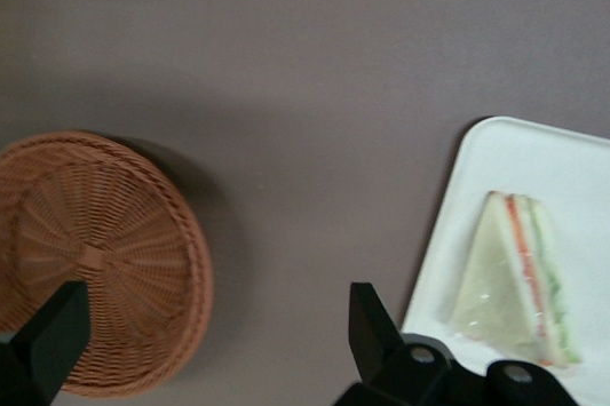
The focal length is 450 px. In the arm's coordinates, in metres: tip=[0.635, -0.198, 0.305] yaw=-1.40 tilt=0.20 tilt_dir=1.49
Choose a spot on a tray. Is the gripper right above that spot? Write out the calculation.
Tray: at (563, 173)
Where the gripper would land: (298, 161)
Error right in the image ≈ 0.248 m
Error up in the image ≈ -0.006 m
Image right, in the arm's axes = (cos(yaw), sin(yaw)) = (cos(-1.40), sin(-1.40)) = (0.170, -0.985)
Image up, in the arm's axes = (-sin(yaw), cos(yaw)) = (0.985, 0.170)
Move = error right × image right + error up × image up = 0.248 × (0.170, -0.985) + (-0.006) × (0.985, 0.170) = (0.036, -0.245) m
New position = tip + move = (0.635, -0.198) + (0.036, -0.245) = (0.671, -0.443) m
Distance to move = √(0.036² + (-0.245)²) = 0.248 m
Lined up (within 0.02 m)? 0.248 ≥ 0.02, so no
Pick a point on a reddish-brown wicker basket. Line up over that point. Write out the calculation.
Reddish-brown wicker basket: at (81, 259)
Where the gripper would land: (298, 161)
Error right in the image ≈ -0.245 m
Error up in the image ≈ -0.116 m
Image right, in the arm's axes = (cos(yaw), sin(yaw)) = (cos(-1.40), sin(-1.40)) = (0.170, -0.985)
Image up, in the arm's axes = (-sin(yaw), cos(yaw)) = (0.985, 0.170)
Move = error right × image right + error up × image up = -0.245 × (0.170, -0.985) + (-0.116) × (0.985, 0.170) = (-0.156, 0.222) m
New position = tip + move = (0.635, -0.198) + (-0.156, 0.222) = (0.479, 0.024) m
Distance to move = √((-0.156)² + 0.222²) = 0.271 m
Lined up before moving (within 0.02 m)? 0.271 ≥ 0.02, so no
